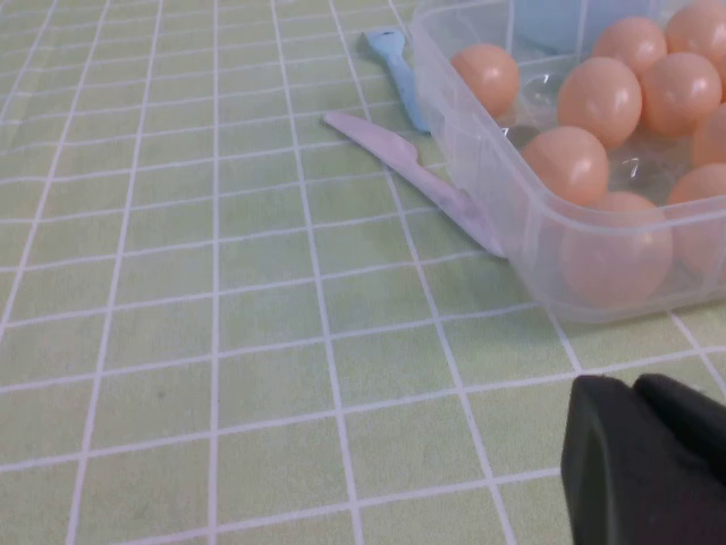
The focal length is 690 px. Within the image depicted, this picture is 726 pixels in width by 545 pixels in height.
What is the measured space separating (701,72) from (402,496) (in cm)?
26.6

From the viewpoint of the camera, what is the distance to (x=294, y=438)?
25.9 centimetres

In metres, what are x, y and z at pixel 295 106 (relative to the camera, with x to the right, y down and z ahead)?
(-0.046, -0.114, 0.454)

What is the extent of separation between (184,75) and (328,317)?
28.1cm

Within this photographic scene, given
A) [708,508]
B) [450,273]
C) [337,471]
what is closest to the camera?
[708,508]

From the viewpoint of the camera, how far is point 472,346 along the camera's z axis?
0.28m

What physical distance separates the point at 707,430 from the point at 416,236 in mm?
254

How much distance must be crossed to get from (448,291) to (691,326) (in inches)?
3.93

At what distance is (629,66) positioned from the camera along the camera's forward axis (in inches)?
15.30

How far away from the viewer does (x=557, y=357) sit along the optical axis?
27.7 cm

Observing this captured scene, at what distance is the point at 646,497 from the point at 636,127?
33.6cm

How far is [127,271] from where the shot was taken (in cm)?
34.1

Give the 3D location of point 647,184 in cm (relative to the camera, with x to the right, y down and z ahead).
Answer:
(14.2, -4.7, 34.9)

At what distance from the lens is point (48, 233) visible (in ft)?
1.22

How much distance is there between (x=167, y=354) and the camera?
29.7cm

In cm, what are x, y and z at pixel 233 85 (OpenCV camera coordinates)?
(-9.2, -13.5, 48.4)

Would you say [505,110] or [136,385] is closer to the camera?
[136,385]

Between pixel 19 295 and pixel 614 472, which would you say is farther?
pixel 19 295

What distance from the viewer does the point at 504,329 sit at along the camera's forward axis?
290mm

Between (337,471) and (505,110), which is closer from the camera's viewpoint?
(337,471)

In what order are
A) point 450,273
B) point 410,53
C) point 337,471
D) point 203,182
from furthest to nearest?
point 410,53 → point 203,182 → point 450,273 → point 337,471

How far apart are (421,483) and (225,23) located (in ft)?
1.49

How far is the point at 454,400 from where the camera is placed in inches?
10.47
